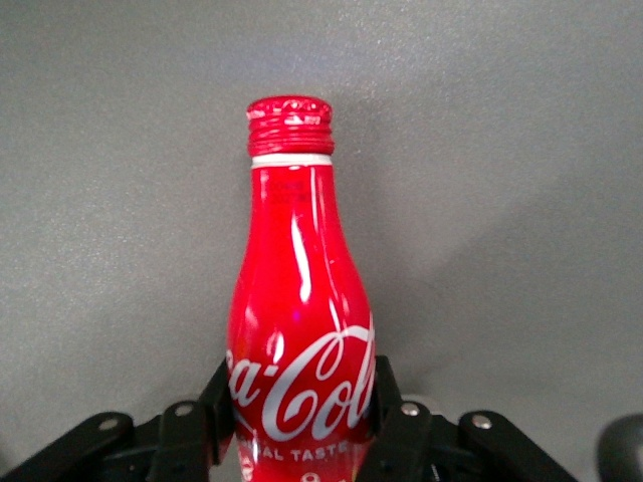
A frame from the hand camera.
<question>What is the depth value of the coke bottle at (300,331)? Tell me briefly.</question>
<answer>About 0.107 meters.</answer>
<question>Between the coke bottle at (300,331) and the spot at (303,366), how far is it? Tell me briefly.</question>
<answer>Close to 0.009 meters.</answer>
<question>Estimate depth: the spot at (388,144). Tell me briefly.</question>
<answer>Around 0.154 meters.</answer>
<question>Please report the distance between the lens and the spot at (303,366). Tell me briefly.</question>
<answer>The spot at (303,366) sits about 0.107 meters away.</answer>
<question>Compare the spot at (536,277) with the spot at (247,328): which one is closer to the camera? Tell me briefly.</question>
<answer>That's the spot at (247,328).</answer>
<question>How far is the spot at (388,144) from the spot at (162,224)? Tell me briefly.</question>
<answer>approx 0.096 meters</answer>
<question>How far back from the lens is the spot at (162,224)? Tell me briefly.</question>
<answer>Estimated at 0.156 meters.</answer>
